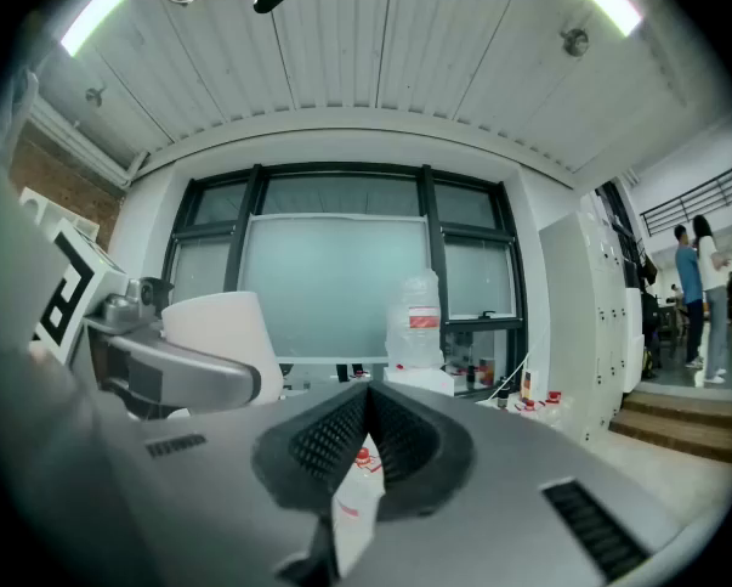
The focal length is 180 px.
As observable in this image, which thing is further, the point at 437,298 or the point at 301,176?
the point at 301,176

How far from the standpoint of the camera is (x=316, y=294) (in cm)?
137.5

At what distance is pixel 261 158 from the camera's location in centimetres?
136.4

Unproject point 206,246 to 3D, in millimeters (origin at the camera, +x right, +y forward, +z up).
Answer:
(-1477, 1376, 438)

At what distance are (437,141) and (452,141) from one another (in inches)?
5.61

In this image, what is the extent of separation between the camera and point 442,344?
4.252ft

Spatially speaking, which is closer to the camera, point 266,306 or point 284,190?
point 266,306

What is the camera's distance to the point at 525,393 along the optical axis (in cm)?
106.2

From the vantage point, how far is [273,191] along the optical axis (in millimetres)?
1557

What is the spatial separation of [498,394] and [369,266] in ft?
4.619

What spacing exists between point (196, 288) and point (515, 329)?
9.617 ft

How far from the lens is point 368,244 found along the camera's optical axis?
1.441 metres

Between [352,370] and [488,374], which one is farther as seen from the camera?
[488,374]

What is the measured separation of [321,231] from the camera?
1.437m

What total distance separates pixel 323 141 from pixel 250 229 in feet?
3.193

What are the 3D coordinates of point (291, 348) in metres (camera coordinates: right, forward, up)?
(-0.564, 1.322, -0.417)

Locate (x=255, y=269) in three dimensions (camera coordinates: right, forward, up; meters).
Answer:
(-0.906, 1.377, 0.199)

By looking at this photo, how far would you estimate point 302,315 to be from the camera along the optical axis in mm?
1352

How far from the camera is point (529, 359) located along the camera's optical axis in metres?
1.199

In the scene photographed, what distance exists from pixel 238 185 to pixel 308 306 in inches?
60.38

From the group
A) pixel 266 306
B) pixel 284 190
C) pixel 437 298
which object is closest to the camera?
pixel 437 298

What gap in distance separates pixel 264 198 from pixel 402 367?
185.2 centimetres

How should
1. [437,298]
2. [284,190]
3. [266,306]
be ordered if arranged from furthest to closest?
[284,190]
[266,306]
[437,298]
